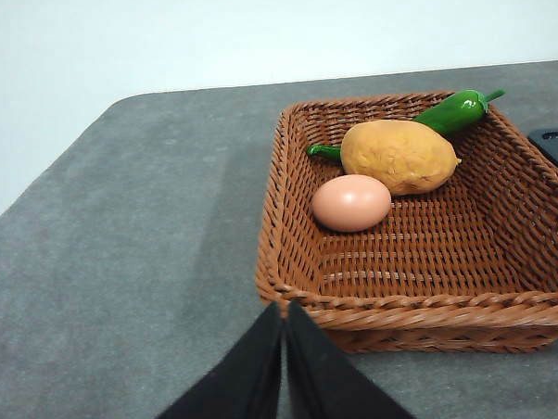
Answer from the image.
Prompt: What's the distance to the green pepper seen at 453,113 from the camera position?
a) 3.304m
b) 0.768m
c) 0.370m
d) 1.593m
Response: c) 0.370m

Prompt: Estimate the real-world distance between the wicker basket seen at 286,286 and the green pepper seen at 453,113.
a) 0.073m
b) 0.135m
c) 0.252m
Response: c) 0.252m

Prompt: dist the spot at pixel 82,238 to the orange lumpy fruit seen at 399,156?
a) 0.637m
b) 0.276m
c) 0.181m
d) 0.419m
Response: b) 0.276m

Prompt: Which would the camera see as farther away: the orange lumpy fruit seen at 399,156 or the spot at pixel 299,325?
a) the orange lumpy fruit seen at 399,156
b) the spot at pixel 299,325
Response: a) the orange lumpy fruit seen at 399,156

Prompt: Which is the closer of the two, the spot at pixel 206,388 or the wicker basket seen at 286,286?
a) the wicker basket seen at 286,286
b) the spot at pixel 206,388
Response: b) the spot at pixel 206,388

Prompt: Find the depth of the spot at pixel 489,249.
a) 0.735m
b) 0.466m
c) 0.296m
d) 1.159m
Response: c) 0.296m

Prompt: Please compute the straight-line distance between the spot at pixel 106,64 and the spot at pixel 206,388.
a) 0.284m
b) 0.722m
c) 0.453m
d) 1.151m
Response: b) 0.722m

